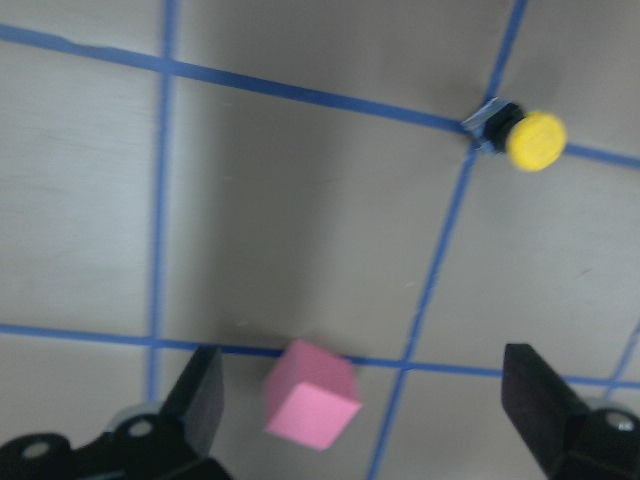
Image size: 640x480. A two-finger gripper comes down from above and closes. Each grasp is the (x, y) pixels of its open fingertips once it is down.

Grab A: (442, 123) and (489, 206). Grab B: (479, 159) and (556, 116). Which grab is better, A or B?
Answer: B

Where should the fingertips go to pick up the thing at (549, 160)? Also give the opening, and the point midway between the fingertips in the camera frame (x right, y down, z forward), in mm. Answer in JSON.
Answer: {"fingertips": [[497, 171], [539, 94]], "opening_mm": 58, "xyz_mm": [134, -74, 331]}

